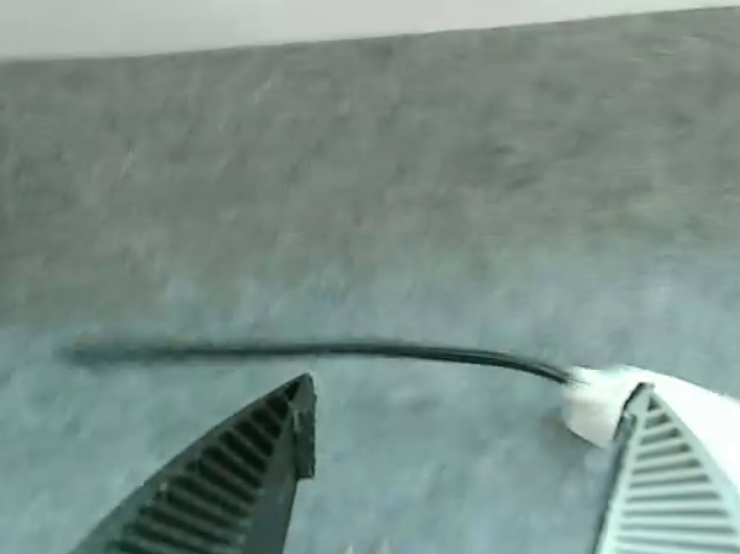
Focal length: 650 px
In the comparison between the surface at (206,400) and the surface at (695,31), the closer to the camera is the surface at (206,400).
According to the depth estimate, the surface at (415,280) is 22 centimeters from the camera.
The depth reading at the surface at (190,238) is 23 centimeters.
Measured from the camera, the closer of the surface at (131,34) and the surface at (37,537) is the surface at (37,537).
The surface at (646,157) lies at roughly 23 centimeters from the camera.
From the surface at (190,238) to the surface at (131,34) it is 9 centimeters.
